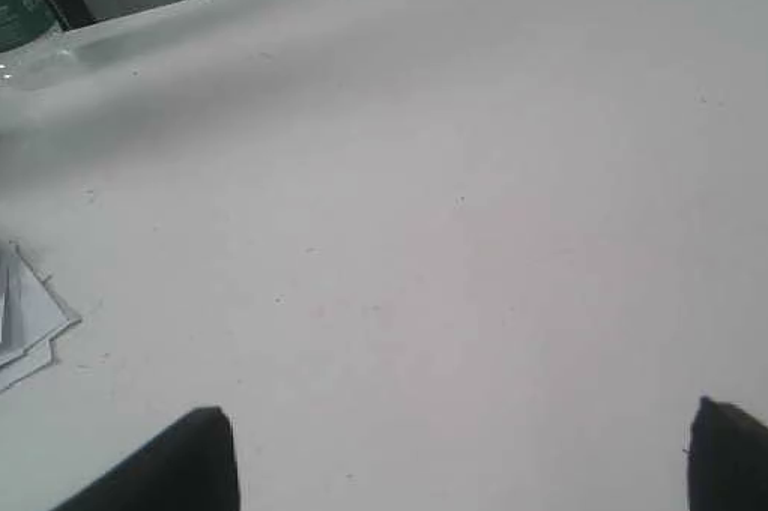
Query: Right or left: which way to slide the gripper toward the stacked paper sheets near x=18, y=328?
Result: left
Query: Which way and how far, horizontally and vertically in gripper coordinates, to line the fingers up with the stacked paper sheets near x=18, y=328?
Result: left 8.7 in / down 3.7 in
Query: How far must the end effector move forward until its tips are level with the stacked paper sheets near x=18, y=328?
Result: about 9.5 in
